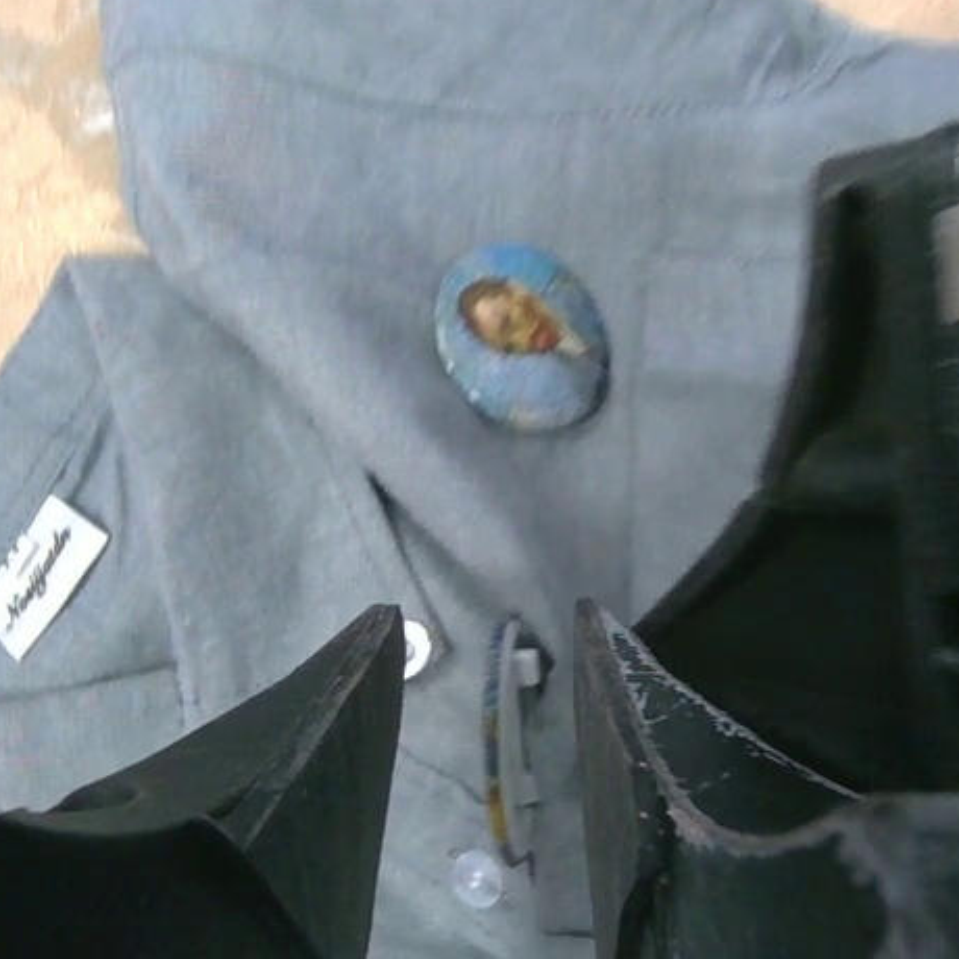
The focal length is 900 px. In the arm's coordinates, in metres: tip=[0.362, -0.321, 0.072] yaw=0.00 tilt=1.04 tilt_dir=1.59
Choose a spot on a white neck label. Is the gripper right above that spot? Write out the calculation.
White neck label: at (59, 547)
Where the gripper would land: (502, 625)
Offset right in the image ≈ -0.105 m
Offset up in the image ≈ 0.018 m
Image right, in the arm's axes = (cos(yaw), sin(yaw)) = (cos(0.00), sin(0.00)) = (1.000, 0.000)
Image up, in the arm's axes = (-sin(yaw), cos(yaw)) = (0.000, 1.000)
Move = offset right × image right + offset up × image up = -0.105 × (1.000, 0.000) + 0.018 × (0.000, 1.000) = (-0.105, 0.018) m
New position = tip + move = (0.362, -0.321) + (-0.105, 0.018) = (0.257, -0.303) m
Distance to move = √((-0.105)² + 0.018²) = 0.107 m
Lined up (within 0.02 m)? 0.107 ≥ 0.02, so no
